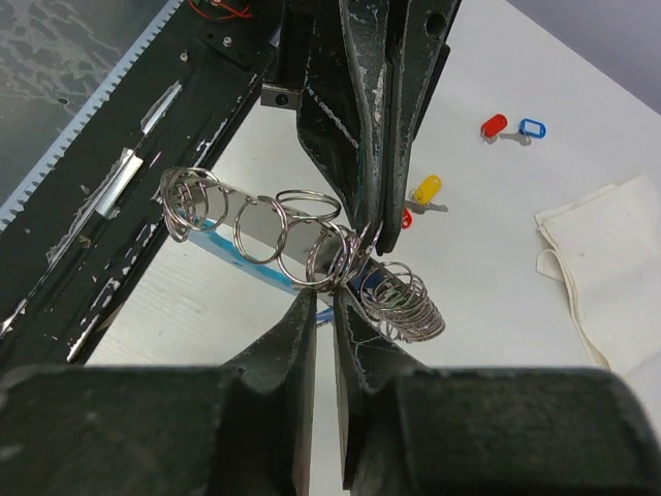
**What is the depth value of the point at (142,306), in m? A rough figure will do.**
The depth is 0.40 m.

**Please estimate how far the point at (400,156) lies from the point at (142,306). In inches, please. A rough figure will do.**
I get 14 in.

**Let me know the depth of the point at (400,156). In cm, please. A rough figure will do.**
Maybe 14 cm.

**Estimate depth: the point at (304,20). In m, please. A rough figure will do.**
I'd say 0.17 m.

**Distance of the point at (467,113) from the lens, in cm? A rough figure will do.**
I'd say 55 cm.

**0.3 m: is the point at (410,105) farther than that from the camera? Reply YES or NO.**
NO

